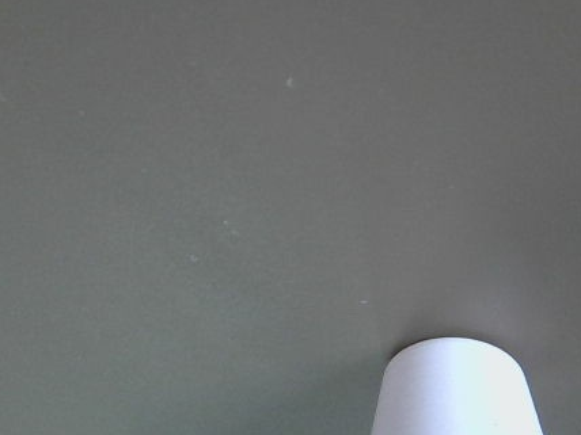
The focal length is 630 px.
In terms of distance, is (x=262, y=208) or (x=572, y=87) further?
(x=262, y=208)

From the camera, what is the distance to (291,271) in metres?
0.241

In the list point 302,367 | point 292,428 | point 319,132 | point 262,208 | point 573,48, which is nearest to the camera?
point 573,48

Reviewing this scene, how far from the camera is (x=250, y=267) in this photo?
24.2 cm

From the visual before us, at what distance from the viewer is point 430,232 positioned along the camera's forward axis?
0.217 m

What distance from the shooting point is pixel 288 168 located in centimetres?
20.6

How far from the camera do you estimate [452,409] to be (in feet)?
0.719

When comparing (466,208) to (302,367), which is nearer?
(466,208)

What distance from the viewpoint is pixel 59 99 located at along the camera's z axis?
201 mm

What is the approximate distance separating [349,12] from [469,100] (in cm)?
4.3

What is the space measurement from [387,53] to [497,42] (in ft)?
0.096

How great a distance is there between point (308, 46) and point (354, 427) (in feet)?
0.669

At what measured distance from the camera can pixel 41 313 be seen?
0.922 feet

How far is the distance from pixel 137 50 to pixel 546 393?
0.217 m

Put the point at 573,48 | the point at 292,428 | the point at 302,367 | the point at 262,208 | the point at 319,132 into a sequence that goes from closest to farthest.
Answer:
the point at 573,48
the point at 319,132
the point at 262,208
the point at 302,367
the point at 292,428

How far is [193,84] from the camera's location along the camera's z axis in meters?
0.190

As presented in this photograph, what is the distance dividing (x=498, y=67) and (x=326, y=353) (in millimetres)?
148

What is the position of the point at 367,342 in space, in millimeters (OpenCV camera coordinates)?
(32, 52, 264)

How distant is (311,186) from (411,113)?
43 mm

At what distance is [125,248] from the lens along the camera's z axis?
24.4 centimetres

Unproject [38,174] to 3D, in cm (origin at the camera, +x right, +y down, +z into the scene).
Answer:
(-8.8, -1.5, 22.4)

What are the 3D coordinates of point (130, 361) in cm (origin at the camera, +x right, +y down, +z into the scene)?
(-7.4, 6.7, 29.7)

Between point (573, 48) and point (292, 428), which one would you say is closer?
point (573, 48)
